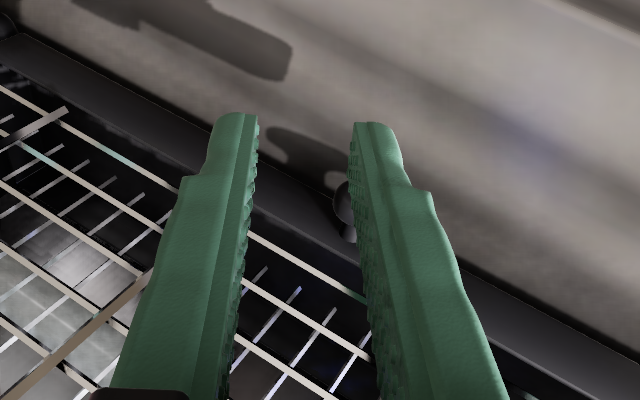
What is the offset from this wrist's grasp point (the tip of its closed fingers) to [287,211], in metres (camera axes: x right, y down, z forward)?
(-0.007, 0.020, 0.046)

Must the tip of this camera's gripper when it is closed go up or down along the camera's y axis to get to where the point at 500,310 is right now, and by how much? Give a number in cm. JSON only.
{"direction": "down", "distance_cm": 5.2}

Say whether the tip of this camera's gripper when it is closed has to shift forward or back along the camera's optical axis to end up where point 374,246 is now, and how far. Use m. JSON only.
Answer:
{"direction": "back", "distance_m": 0.049}

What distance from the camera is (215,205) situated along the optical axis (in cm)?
11.8

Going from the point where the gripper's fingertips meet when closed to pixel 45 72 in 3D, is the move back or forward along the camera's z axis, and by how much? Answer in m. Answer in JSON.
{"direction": "forward", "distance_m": 0.082}

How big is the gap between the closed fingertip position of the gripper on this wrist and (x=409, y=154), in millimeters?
48

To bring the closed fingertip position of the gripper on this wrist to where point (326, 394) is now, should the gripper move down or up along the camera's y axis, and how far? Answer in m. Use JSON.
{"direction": "down", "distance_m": 0.069}

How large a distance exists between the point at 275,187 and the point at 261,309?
7.8 cm

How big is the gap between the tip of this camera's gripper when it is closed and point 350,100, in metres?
0.041

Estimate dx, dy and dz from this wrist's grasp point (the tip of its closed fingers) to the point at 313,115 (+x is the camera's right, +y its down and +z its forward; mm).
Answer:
(2, -15, 46)

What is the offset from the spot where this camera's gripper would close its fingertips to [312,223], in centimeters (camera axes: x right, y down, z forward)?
(0.2, 2.4, 4.4)

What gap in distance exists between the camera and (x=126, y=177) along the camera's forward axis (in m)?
0.285

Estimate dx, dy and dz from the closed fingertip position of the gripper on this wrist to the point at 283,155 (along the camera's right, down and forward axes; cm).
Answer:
(-1.0, -0.2, 6.5)

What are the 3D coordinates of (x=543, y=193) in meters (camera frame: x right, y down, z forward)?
(0.068, -0.002, 0.181)

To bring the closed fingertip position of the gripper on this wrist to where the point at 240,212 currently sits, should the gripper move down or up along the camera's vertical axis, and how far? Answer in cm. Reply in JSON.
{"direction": "down", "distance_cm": 1.8}

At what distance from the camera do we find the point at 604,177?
0.168m

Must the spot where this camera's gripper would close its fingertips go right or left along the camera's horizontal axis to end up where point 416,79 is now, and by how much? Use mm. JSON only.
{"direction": "right", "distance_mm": 34}

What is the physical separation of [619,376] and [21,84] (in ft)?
0.903

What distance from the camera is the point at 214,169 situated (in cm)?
13.1

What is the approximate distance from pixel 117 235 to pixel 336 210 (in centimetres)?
14.3
